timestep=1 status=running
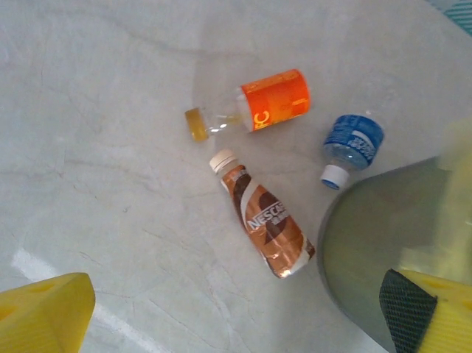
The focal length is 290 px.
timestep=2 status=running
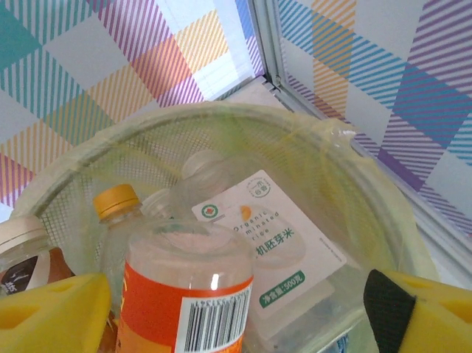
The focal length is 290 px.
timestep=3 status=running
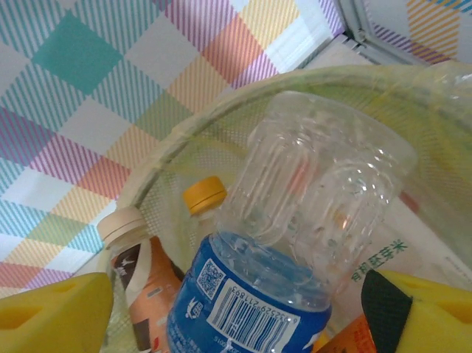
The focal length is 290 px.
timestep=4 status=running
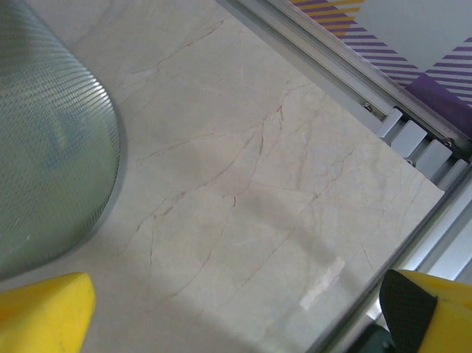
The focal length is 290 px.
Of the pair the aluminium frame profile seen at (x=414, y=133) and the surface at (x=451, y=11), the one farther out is the aluminium frame profile seen at (x=414, y=133).
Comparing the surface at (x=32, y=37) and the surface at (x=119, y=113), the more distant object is the surface at (x=119, y=113).
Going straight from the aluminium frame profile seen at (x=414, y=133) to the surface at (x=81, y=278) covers 30.5 cm.
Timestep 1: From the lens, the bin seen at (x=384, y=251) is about 24.2 cm away.
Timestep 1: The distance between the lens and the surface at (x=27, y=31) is 36.7 cm.
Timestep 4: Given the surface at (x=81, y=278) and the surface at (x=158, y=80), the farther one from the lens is the surface at (x=158, y=80).
